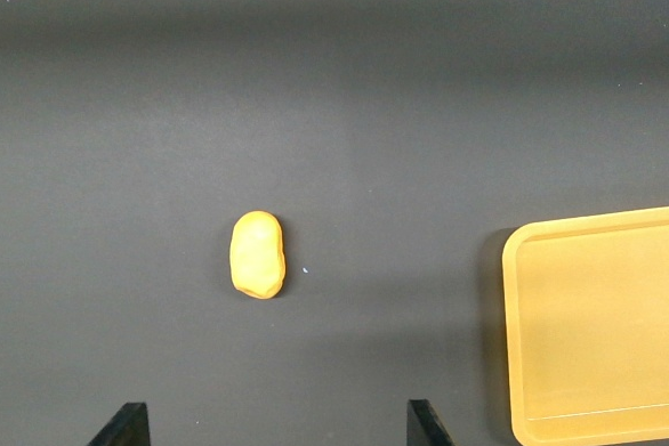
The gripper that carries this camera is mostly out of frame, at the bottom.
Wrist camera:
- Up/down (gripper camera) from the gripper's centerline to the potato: Up
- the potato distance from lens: 44.6 cm
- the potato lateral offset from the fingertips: Left by 4.1 cm
